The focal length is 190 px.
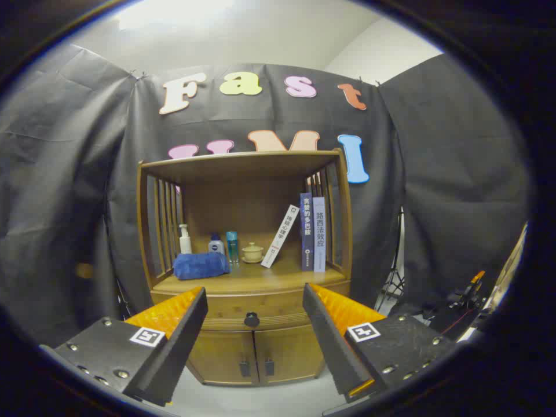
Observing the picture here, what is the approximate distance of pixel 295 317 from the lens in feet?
1.42

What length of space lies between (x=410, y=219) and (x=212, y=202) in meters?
1.22

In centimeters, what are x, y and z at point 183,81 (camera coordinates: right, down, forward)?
(-57.0, -97.0, 84.6)

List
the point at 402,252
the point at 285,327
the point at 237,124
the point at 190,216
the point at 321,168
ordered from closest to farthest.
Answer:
1. the point at 285,327
2. the point at 321,168
3. the point at 190,216
4. the point at 237,124
5. the point at 402,252

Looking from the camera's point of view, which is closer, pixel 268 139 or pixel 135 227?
pixel 135 227

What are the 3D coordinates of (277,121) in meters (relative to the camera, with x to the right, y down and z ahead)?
(0.008, -0.531, 0.921)

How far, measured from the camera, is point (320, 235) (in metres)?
0.55

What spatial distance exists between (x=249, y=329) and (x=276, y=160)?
1.793ft

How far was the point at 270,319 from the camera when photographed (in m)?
0.42

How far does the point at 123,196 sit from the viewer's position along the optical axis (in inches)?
25.68

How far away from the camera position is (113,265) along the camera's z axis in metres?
0.57

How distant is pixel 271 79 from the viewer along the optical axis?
0.97 metres

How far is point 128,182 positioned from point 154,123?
0.41 metres

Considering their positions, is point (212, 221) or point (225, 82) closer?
point (212, 221)

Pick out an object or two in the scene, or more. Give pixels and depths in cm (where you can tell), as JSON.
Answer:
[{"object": "tripod", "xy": [392, 278], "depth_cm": 118.2}, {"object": "small pale lidded cup", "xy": [252, 252], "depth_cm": 68.4}, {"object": "folded blue towel", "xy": [200, 266], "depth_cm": 51.5}, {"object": "orange clamp", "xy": [468, 292]}, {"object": "tabletop", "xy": [256, 282], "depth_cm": 49.8}, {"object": "white book", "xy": [280, 236], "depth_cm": 63.3}]

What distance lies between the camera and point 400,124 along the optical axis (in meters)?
1.08

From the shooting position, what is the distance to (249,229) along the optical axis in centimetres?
79.7

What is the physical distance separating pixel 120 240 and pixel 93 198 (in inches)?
9.92
